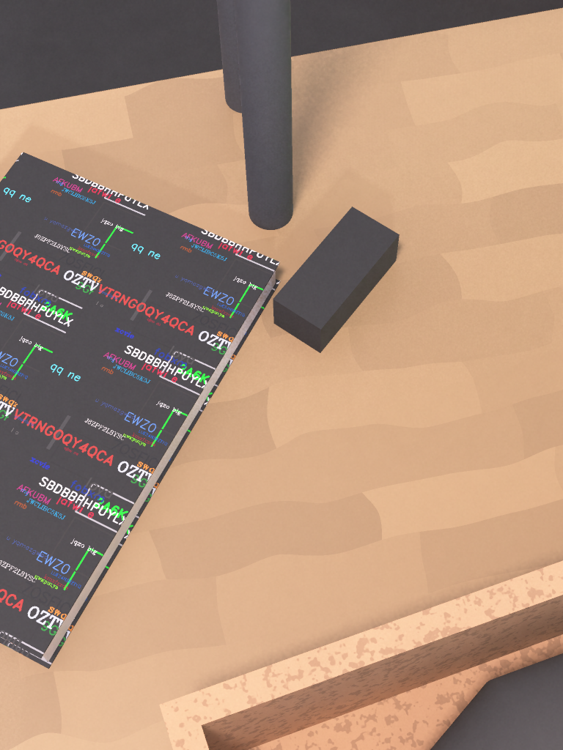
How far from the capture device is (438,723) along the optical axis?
489 millimetres

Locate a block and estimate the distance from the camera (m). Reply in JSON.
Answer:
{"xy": [335, 279], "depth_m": 0.560}

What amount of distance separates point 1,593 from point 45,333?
0.121 m

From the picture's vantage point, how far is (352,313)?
1.891 ft

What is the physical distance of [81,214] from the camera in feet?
1.916

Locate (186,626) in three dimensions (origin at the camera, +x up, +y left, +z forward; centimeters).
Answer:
(-10.5, 3.9, 51.1)

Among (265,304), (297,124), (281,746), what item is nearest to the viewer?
(281,746)

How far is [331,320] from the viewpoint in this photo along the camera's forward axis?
55.5 cm

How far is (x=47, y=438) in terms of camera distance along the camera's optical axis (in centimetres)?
53.1

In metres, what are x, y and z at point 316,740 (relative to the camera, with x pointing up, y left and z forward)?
(-0.145, -0.014, 0.487)

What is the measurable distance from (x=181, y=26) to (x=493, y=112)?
0.979 m

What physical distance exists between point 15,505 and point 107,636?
0.221 feet

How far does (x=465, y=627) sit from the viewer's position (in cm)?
43.3

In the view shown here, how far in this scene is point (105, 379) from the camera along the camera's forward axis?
1.785ft

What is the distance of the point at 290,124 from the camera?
53.9cm

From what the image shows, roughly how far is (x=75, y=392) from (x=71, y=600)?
94mm

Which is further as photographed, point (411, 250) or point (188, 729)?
point (411, 250)

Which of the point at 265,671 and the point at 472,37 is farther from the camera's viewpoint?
the point at 472,37
